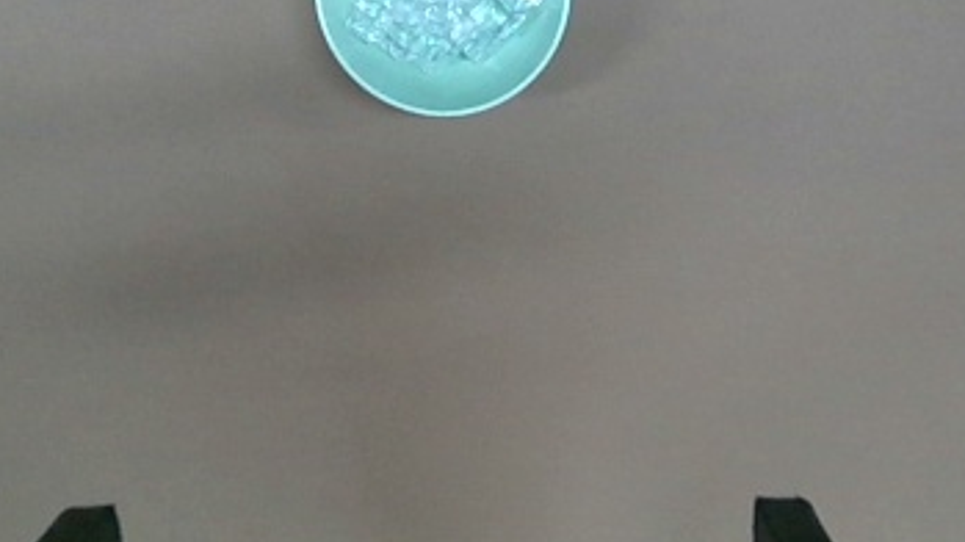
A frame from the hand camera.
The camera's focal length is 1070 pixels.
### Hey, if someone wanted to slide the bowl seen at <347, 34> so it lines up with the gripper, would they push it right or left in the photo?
right

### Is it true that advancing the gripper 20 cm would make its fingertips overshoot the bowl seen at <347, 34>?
no

